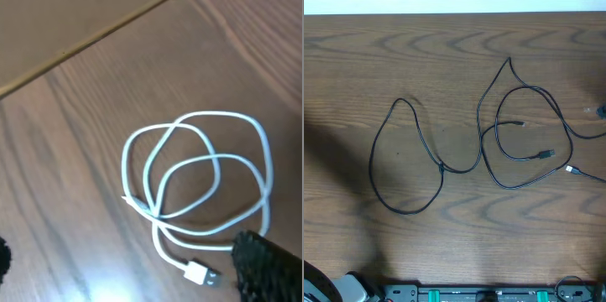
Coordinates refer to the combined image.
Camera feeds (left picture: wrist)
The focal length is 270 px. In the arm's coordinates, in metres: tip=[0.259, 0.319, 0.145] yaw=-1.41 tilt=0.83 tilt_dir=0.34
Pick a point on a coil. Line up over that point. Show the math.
Coil: pixel (215, 181)
Going straight down, the gripper lands at: (153, 251)
Offset right in the image ≈ 0.057 m
Offset up in the image ≈ 0.059 m
Image right, in the arm's axes = (cos(yaw), sin(yaw)) = (cos(-1.41), sin(-1.41)) = (0.160, -0.987)
Image up, in the arm's axes = (-sin(yaw), cos(yaw)) = (0.987, 0.160)
Move = offset right × image right + offset up × image up = 0.057 × (0.160, -0.987) + 0.059 × (0.987, 0.160) = (0.067, -0.047) m
New position = tip + move = (0.259, 0.319) + (0.067, -0.047) = (0.326, 0.272) m
Distance to move = √(0.067² + (-0.047)²) = 0.082 m
Already lined up (within 0.02 m)? 0.082 ≥ 0.02, so no
